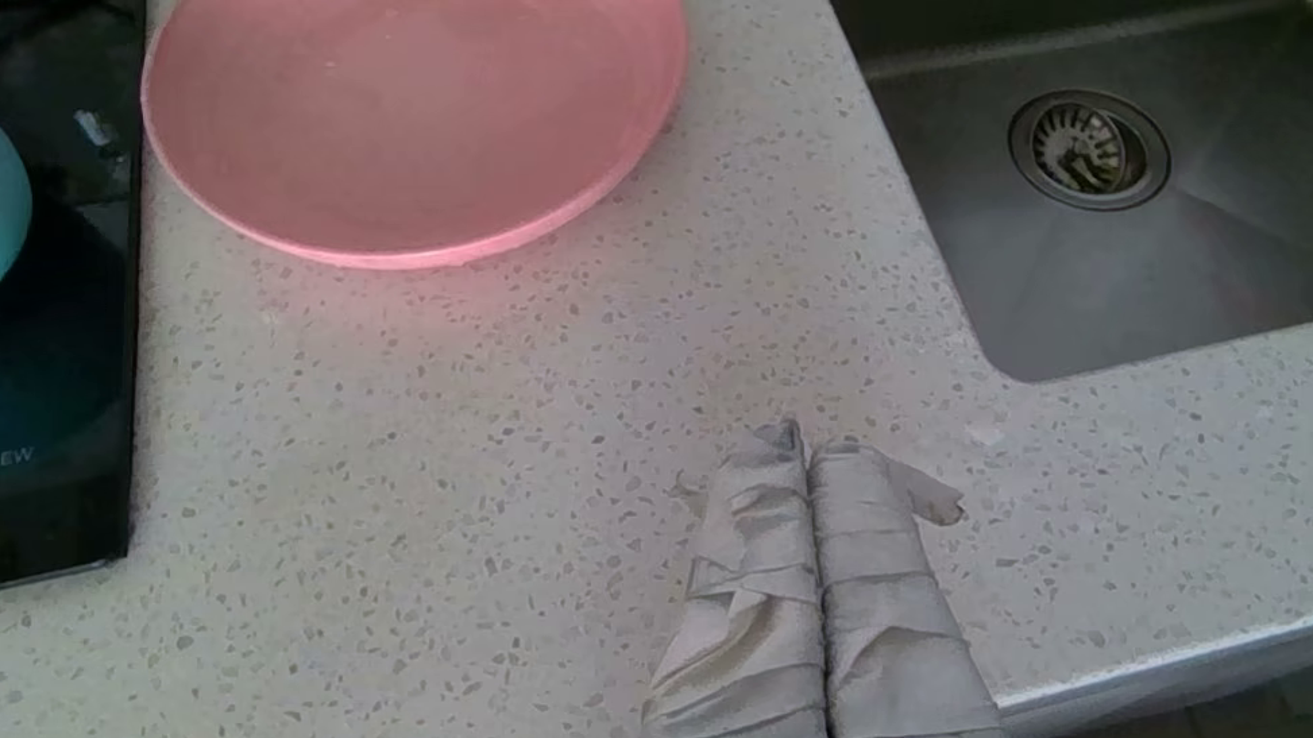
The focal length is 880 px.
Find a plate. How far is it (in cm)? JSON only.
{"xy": [413, 123], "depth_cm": 34.2}
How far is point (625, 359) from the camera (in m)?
0.307
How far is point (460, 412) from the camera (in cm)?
29.6
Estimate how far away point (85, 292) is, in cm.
30.9
